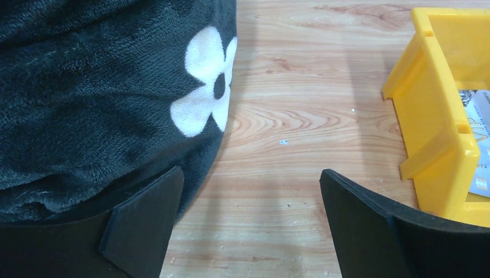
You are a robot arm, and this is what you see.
Which way should I jog the tool to line it up with the yellow tray at (x=443, y=66), left or right?
Answer: right
Estimate the distance between the camera and the yellow tray at (x=443, y=66). Measure in centimetres.
Answer: 17.6 cm
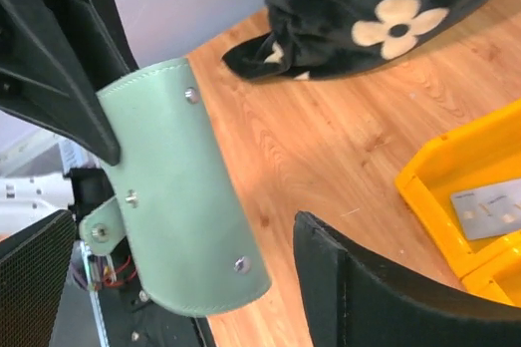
Estimate the distance between the camera and the green cover at (x=190, y=238). Measure in centimetres.
Answer: 17.3 cm
